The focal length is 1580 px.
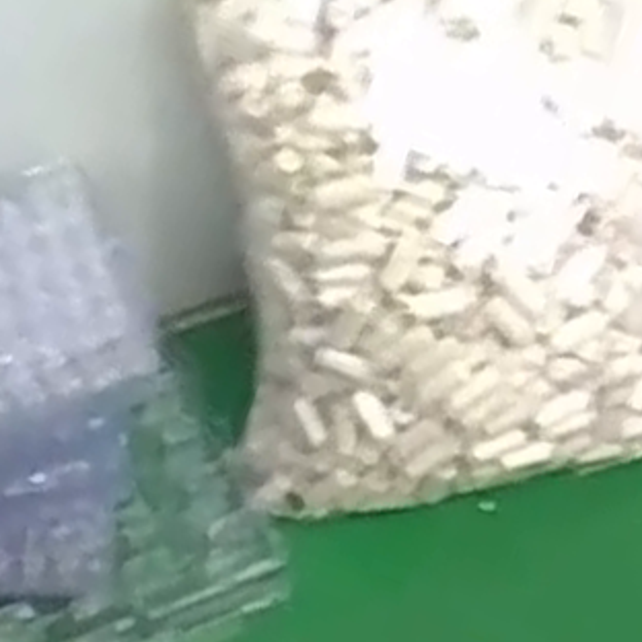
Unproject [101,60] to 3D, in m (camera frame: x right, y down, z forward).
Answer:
(-0.168, -0.198, 1.237)

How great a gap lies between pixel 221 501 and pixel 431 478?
0.194m

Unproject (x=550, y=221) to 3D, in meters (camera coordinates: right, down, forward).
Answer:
(0.172, -0.074, 1.190)

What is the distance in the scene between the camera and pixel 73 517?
1236 mm

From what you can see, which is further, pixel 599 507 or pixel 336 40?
pixel 599 507

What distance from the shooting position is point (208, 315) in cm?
154.2

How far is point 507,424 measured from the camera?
1.242m

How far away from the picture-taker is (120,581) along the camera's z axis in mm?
1298

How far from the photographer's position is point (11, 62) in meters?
1.222

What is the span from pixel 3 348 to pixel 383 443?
31.5 centimetres

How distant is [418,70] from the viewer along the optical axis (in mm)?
1153

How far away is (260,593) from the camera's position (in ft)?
4.193

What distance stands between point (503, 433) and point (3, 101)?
464 millimetres

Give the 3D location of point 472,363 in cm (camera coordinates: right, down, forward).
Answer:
(11.7, 3.3, 121.6)

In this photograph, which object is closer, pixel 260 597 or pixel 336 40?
pixel 336 40

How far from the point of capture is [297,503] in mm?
1311

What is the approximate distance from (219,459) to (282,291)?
0.197 m

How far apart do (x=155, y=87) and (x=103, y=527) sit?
0.357 metres

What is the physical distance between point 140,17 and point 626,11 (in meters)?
0.367

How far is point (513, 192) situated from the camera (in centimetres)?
118.2
